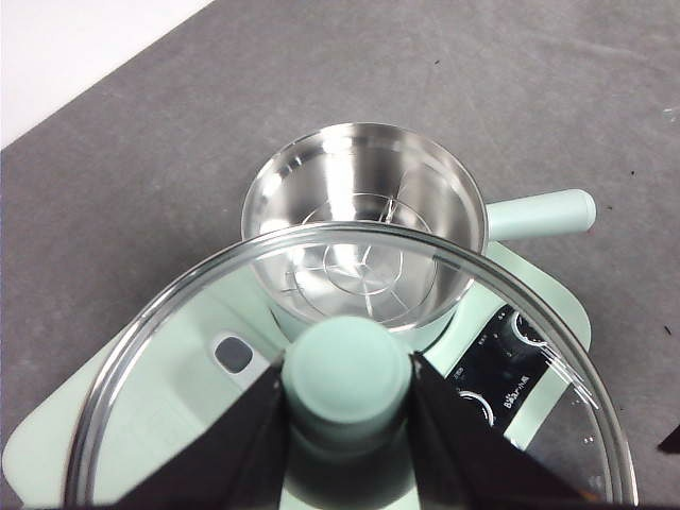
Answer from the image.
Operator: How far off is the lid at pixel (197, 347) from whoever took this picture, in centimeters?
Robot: The camera is separated from the lid at pixel (197, 347) by 31.9cm.
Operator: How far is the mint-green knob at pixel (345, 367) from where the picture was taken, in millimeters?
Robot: The distance from the camera to the mint-green knob at pixel (345, 367) is 108mm.
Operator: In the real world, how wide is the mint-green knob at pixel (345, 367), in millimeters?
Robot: In reality, the mint-green knob at pixel (345, 367) is 27mm wide.
